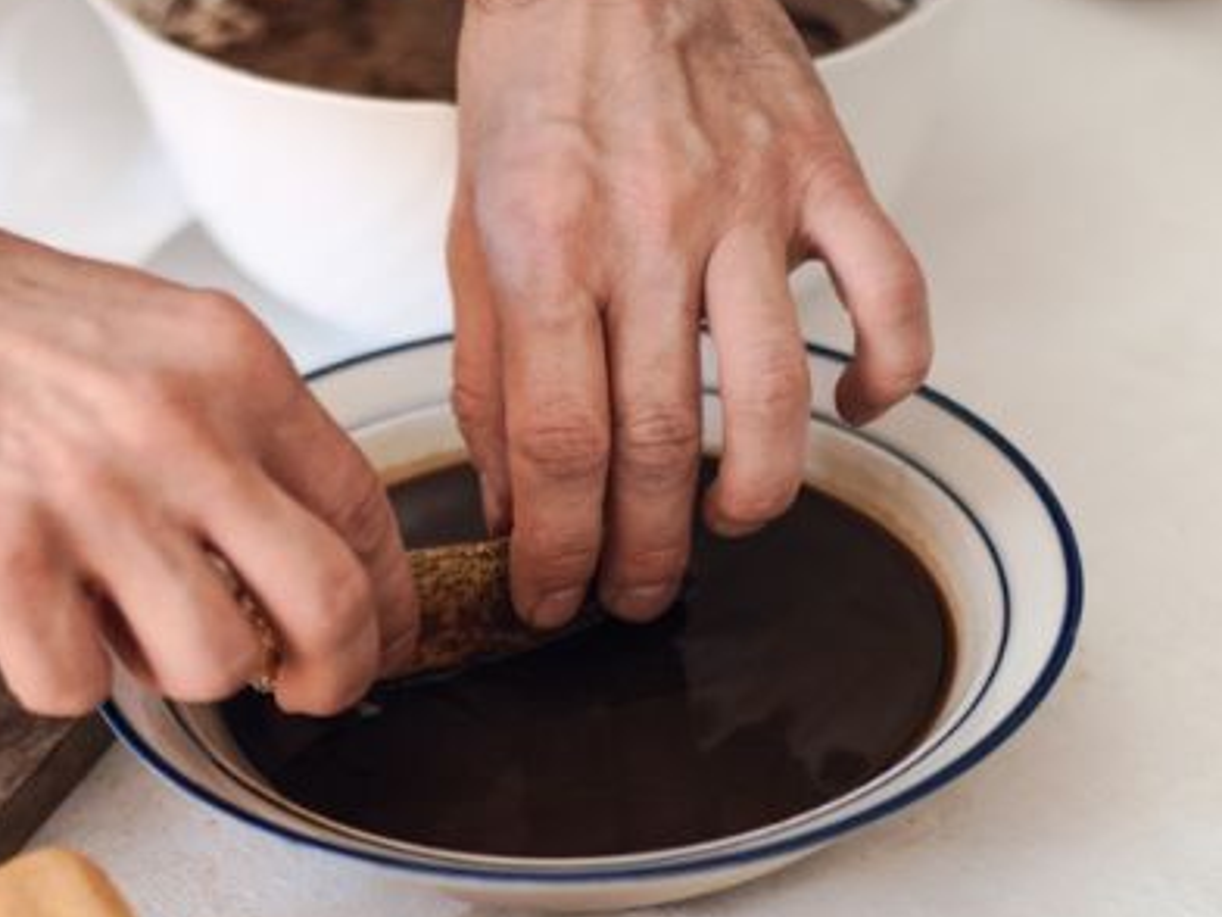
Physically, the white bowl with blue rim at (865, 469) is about 8.1 inches in length.
